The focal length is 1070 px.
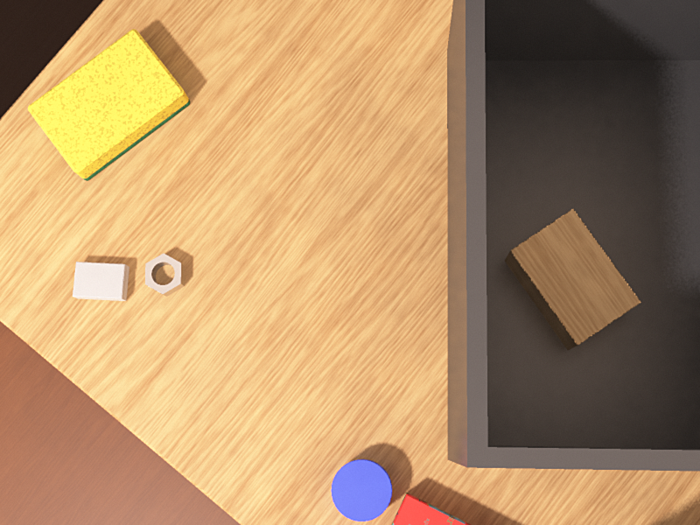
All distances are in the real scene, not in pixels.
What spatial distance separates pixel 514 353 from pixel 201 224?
0.243m

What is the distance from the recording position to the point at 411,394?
754mm

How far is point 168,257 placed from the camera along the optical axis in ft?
2.508

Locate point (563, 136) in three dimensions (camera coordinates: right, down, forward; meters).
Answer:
(0.155, -0.091, 0.777)

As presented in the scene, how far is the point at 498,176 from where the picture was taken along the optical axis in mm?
774

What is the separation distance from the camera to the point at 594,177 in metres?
0.771

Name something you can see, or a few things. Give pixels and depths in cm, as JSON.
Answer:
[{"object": "sponge", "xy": [109, 105], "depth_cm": 77.0}, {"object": "cylinder", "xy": [361, 490], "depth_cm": 72.0}]

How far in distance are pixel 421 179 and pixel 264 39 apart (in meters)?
0.159

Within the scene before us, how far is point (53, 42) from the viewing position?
1264 mm

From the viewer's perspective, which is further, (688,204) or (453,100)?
(688,204)

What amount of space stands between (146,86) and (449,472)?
1.145ft

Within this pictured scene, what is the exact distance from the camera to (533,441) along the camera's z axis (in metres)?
0.742

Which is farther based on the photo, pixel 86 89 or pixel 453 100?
pixel 86 89

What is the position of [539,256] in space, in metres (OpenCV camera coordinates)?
(0.128, -0.004, 0.721)

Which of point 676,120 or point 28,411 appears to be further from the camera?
point 28,411

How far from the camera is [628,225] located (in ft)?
2.506

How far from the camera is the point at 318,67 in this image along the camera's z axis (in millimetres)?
797

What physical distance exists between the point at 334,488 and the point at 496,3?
337mm
